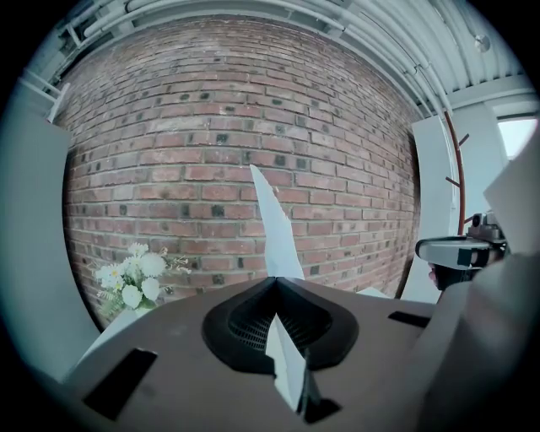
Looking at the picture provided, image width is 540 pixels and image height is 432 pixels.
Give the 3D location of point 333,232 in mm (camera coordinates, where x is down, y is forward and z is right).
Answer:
(71, 485, 249)

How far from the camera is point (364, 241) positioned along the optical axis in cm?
54.2

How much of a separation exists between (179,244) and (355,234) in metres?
0.700

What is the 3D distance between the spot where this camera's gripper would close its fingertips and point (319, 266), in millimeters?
443

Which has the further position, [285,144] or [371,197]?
[371,197]

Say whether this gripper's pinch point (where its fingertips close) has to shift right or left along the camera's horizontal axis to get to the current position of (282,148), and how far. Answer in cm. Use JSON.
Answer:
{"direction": "right", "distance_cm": 2.6}

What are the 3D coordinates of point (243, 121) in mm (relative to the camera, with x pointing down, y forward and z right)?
(-313, 366, -97)

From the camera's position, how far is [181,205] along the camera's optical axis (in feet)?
1.127

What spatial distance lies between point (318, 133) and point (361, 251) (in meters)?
0.571

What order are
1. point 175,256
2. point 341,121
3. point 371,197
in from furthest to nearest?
point 371,197 → point 341,121 → point 175,256

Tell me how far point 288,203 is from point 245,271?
27.5 centimetres

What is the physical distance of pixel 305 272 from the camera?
46.7 cm

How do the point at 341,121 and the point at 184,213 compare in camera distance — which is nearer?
the point at 184,213

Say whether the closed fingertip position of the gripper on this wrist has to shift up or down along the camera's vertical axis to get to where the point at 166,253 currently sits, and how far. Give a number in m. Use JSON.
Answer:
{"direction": "down", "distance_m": 0.074}

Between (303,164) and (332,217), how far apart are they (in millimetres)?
236

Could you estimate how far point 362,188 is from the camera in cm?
51.2

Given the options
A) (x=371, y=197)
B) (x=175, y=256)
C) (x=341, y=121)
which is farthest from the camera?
(x=371, y=197)

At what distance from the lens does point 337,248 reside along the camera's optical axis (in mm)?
499

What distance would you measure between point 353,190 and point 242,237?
49.2 centimetres

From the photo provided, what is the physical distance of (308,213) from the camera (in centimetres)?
45.0

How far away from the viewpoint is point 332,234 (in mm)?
486

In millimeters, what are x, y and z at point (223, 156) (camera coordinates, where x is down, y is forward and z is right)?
(-183, 363, -153)

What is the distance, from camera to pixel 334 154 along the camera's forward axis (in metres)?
0.461

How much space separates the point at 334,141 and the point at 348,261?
0.541 meters

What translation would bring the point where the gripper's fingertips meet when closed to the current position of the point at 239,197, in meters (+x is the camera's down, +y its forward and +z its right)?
(-0.109, 0.278, -0.111)

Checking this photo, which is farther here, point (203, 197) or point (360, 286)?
point (360, 286)

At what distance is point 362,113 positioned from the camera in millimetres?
493
